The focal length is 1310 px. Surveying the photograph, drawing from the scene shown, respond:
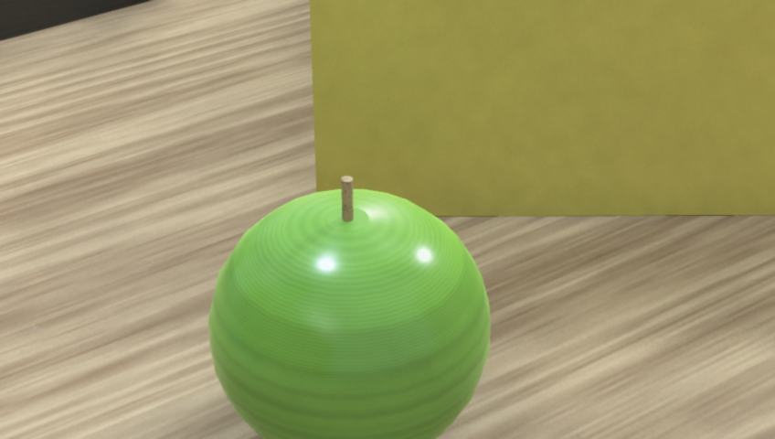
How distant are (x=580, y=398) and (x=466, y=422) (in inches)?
1.18

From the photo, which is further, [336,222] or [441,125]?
[441,125]

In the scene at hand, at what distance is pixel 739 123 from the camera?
371 mm

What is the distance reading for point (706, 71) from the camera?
0.362 metres

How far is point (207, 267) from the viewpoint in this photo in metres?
0.368

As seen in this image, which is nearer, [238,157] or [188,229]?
[188,229]

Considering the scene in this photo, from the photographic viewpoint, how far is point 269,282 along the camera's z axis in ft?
0.902

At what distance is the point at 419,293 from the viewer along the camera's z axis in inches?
10.77

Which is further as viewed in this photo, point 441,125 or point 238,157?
point 238,157

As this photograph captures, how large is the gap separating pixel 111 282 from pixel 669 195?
16.3cm

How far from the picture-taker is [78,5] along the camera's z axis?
498 millimetres

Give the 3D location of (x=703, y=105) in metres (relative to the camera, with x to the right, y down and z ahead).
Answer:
(0.089, -0.032, 0.368)

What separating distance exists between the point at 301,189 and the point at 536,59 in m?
0.087

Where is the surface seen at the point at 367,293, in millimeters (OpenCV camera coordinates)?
(-4, 15, 270)

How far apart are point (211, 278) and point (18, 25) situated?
6.93 inches

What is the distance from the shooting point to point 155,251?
0.375 meters

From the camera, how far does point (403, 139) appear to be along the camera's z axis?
374 millimetres

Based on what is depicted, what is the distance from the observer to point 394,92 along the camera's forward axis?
365 millimetres

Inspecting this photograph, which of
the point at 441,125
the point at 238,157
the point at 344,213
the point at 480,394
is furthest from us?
the point at 238,157

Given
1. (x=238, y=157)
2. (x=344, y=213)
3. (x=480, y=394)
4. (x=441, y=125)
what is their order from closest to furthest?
(x=344, y=213) → (x=480, y=394) → (x=441, y=125) → (x=238, y=157)

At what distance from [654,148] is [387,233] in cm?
12.5

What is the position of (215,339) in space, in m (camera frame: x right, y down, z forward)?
(-0.038, 0.026, 0.286)
